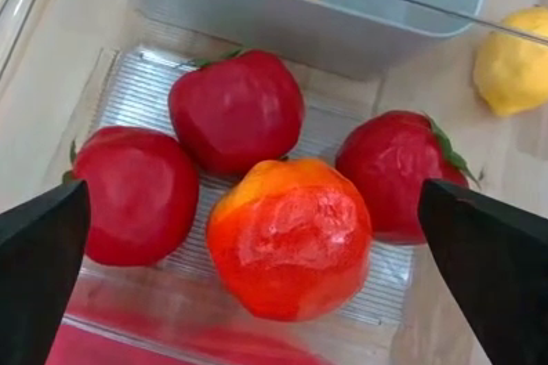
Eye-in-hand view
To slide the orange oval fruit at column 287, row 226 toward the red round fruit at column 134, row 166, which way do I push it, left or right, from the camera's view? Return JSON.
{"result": "left"}
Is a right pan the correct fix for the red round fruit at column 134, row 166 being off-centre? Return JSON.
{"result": "no"}
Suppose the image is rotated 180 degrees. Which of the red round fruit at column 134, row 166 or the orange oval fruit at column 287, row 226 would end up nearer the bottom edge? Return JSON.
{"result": "the red round fruit"}
